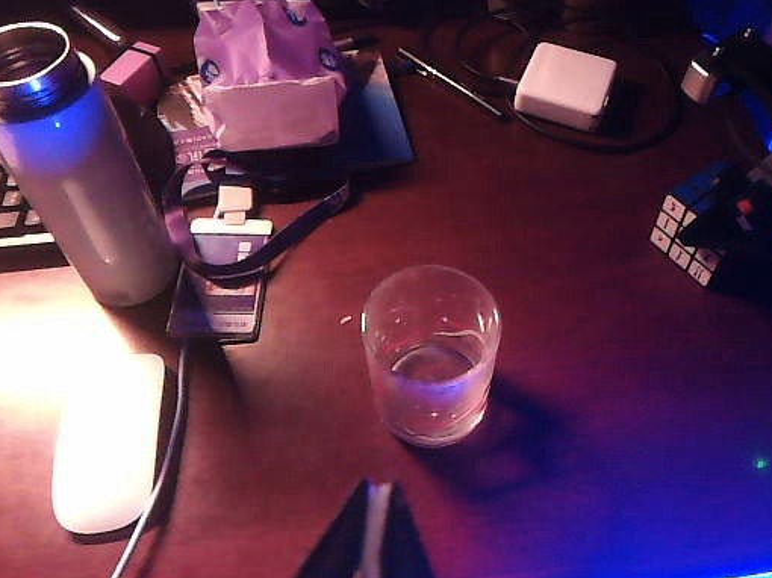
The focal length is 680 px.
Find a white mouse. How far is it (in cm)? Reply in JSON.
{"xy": [103, 472], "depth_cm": 40.7}
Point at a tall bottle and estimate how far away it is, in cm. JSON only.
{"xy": [49, 121], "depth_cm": 36.3}
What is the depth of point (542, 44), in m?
0.654
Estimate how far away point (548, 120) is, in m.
0.624
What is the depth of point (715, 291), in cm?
51.4
